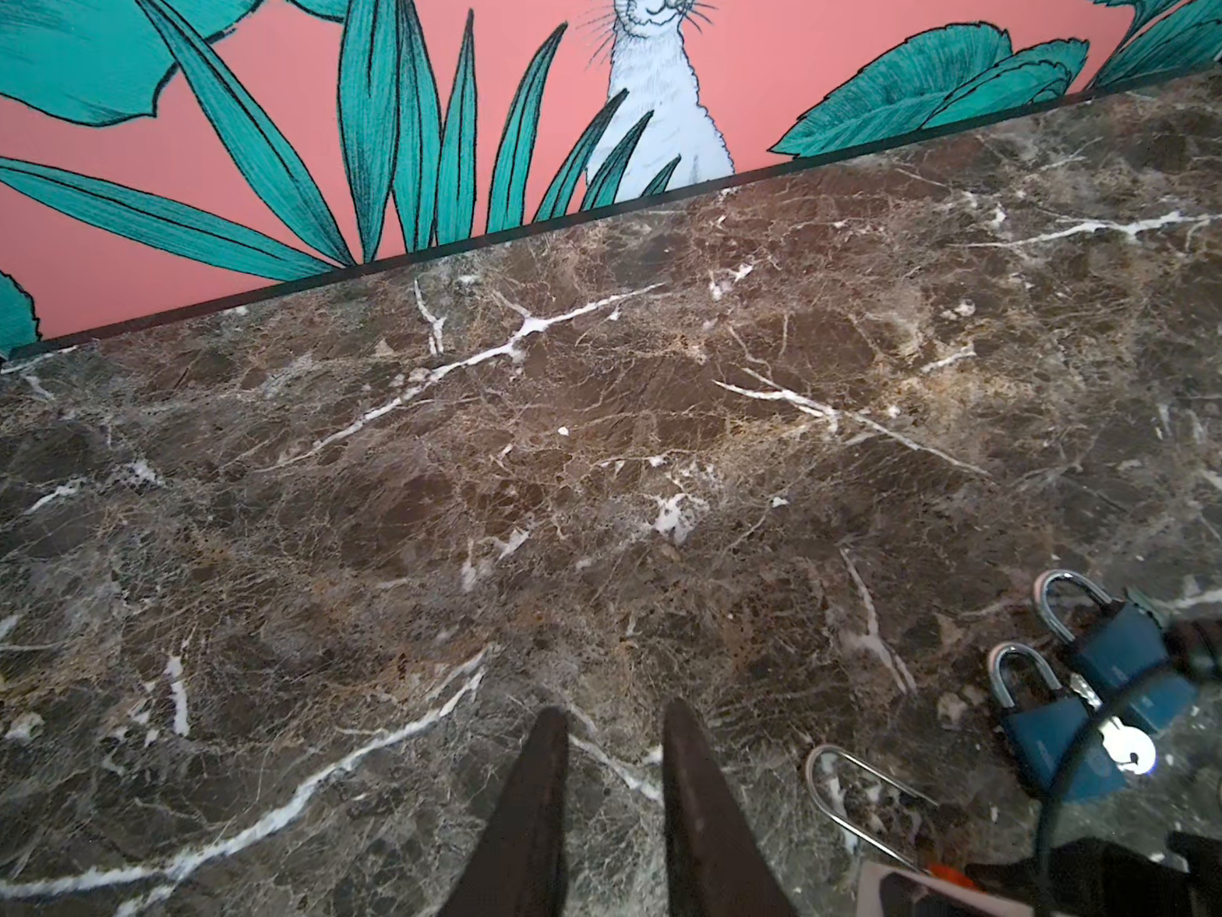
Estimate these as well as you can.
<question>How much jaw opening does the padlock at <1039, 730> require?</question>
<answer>Looks like 38 millimeters.</answer>
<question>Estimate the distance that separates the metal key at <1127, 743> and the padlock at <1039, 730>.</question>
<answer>Roughly 47 millimeters.</answer>
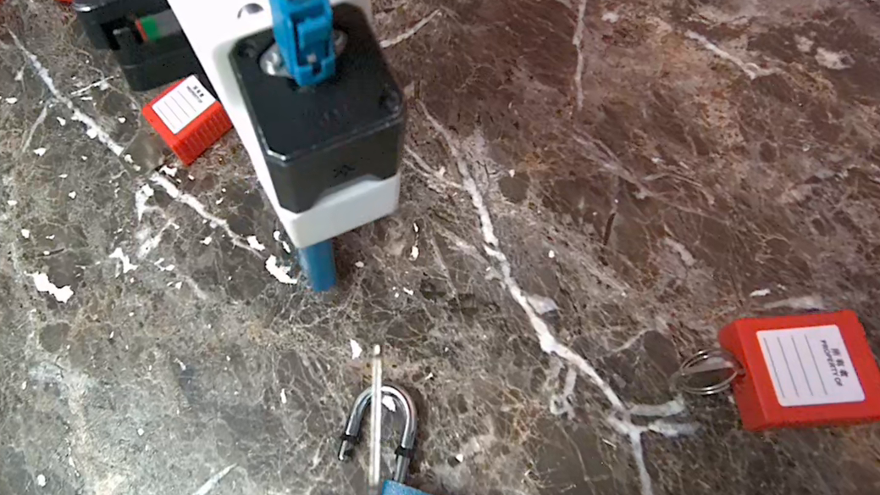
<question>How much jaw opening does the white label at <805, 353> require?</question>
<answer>Looks like 30 millimeters.</answer>
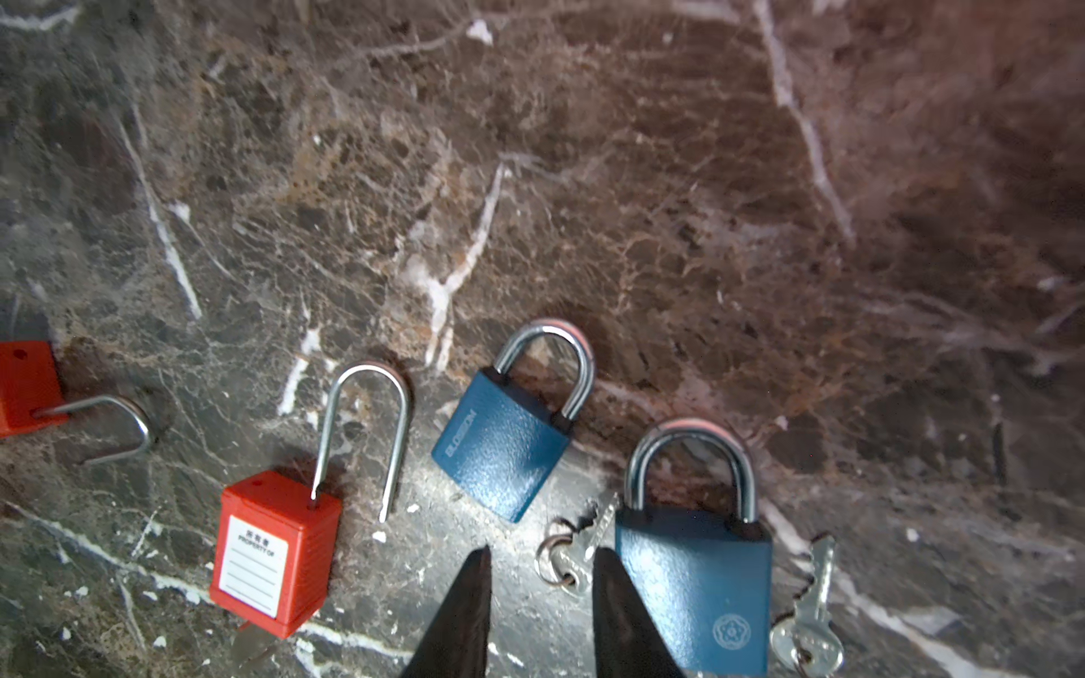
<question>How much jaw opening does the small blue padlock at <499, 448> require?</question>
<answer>Looks like 36 millimeters.</answer>
